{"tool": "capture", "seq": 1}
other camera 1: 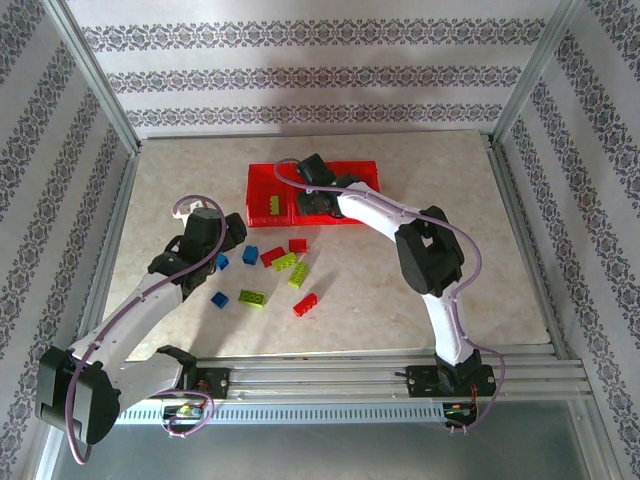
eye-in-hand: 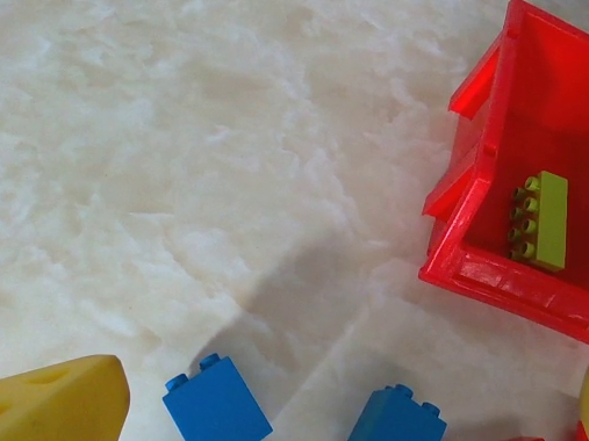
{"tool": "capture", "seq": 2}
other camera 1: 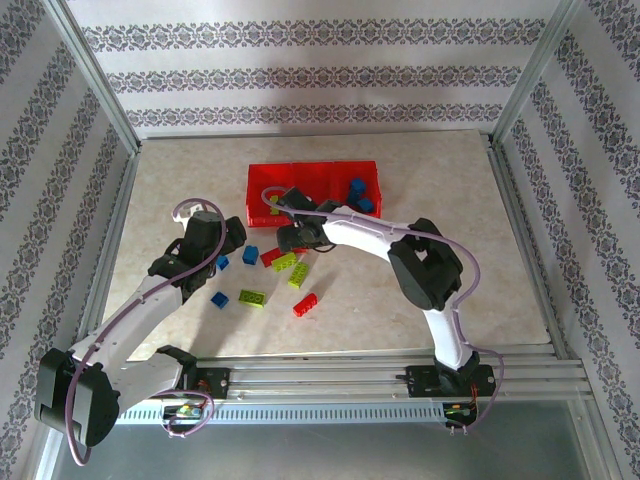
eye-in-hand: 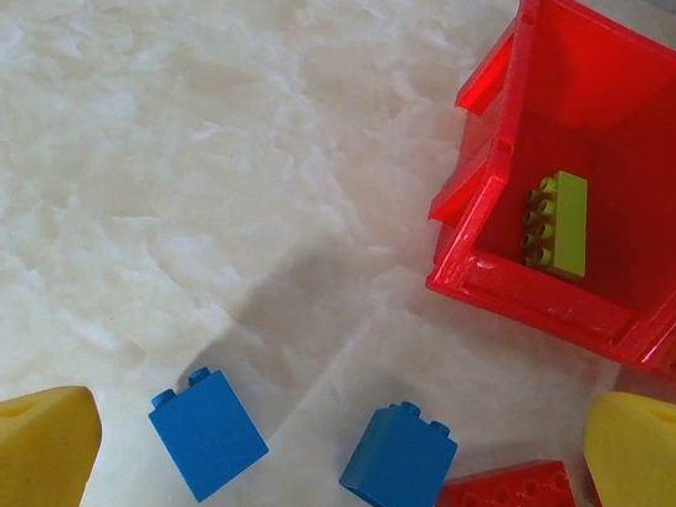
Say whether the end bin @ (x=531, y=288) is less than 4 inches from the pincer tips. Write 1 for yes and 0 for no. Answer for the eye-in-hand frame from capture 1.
0

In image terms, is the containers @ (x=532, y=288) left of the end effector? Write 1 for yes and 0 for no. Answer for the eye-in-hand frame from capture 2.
0

